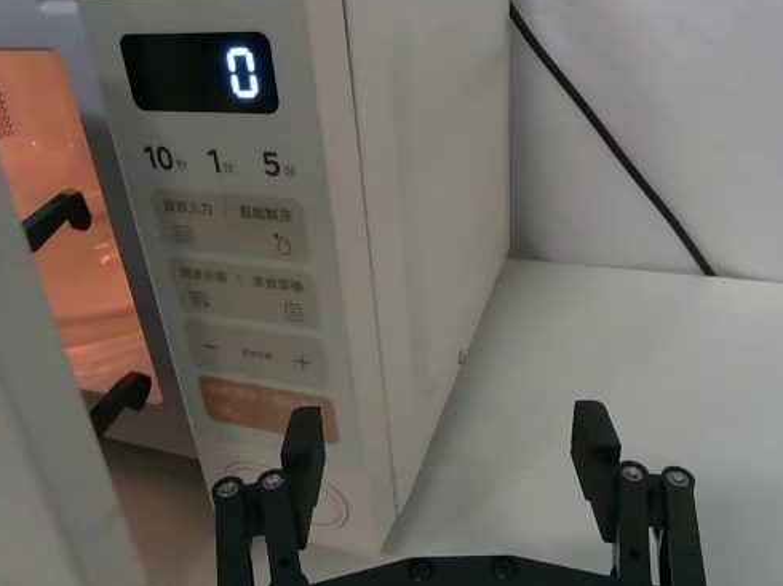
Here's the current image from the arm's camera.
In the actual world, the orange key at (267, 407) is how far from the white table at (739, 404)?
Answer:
approx. 27.0 centimetres
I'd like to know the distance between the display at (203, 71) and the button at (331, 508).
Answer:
approx. 18.0 centimetres
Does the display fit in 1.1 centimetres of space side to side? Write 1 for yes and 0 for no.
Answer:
0
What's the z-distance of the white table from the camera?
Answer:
approx. 35.9 centimetres
